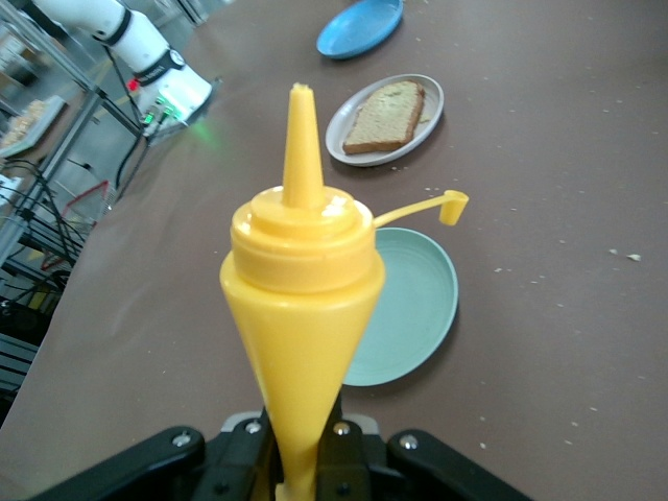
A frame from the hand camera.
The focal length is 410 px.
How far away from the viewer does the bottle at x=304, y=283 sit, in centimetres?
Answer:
9.6 centimetres
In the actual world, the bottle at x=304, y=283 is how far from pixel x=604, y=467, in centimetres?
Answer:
34.3 centimetres
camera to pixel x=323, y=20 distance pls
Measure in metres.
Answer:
1.030 metres
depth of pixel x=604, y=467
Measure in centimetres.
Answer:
31.0 centimetres
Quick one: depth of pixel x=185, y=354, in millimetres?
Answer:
591 millimetres
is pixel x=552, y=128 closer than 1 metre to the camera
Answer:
yep
